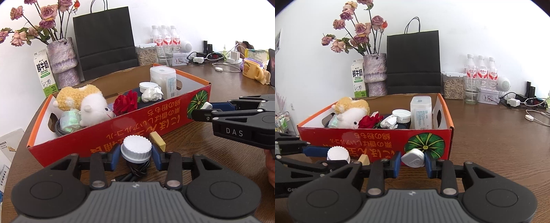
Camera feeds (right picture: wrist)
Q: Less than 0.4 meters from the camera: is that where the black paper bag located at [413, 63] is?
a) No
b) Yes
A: a) No
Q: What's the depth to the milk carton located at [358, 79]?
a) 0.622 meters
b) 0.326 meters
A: a) 0.622 meters
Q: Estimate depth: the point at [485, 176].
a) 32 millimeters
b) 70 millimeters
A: b) 70 millimeters
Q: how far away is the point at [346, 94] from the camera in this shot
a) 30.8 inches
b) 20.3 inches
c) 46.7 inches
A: a) 30.8 inches
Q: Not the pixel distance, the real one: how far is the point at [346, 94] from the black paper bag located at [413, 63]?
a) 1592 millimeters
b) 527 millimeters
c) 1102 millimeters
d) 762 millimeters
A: b) 527 millimeters
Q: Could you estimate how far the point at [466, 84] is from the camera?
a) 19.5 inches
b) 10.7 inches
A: a) 19.5 inches
